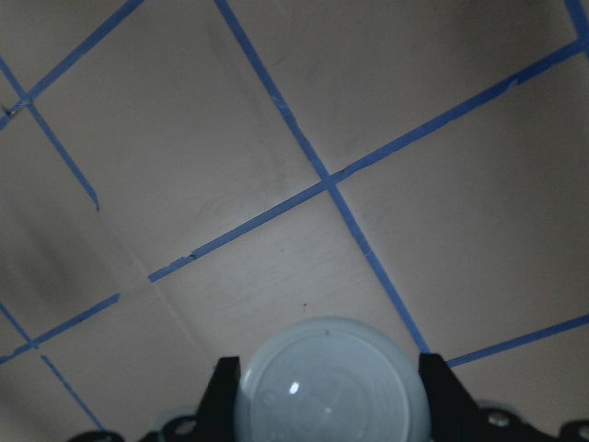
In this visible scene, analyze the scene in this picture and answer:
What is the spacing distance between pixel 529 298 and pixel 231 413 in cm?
38.6

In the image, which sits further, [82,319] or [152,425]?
[152,425]

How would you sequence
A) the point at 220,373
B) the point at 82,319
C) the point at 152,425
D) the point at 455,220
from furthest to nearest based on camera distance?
the point at 152,425 > the point at 82,319 > the point at 455,220 > the point at 220,373

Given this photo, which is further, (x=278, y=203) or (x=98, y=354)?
(x=98, y=354)

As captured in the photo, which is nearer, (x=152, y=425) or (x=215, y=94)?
(x=215, y=94)

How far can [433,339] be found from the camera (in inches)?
18.17

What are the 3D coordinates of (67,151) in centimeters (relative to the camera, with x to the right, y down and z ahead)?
(-25.5, -7.8, 47.7)

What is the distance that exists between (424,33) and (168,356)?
1.554ft

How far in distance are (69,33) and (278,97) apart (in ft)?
0.73

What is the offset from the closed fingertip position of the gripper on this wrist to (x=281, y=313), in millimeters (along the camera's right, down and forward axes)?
(-29, 49, 333)

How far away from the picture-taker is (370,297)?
1.509 feet

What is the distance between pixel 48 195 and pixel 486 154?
479 millimetres

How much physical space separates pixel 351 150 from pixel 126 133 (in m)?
0.24

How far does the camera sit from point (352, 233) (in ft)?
1.43

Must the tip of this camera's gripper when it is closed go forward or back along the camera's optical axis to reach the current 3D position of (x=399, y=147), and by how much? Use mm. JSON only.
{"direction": "forward", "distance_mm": 236}

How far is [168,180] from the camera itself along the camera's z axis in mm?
462

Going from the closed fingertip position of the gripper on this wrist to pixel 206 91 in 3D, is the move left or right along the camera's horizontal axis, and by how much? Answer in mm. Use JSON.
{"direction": "left", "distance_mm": 99}

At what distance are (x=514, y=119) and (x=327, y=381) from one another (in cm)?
32.5

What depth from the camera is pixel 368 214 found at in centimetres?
42.6

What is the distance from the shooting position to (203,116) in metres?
0.43

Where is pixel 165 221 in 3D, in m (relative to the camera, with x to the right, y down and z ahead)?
(-0.148, 0.000, 0.482)

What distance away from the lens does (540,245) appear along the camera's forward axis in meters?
0.40

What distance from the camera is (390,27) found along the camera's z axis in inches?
14.22

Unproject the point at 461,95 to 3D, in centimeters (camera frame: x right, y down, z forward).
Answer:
(14.2, -10.8, 36.8)

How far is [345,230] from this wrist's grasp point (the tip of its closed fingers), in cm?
28.5

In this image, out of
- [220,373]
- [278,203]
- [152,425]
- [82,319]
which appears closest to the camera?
[220,373]

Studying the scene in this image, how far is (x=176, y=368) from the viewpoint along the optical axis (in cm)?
56.1
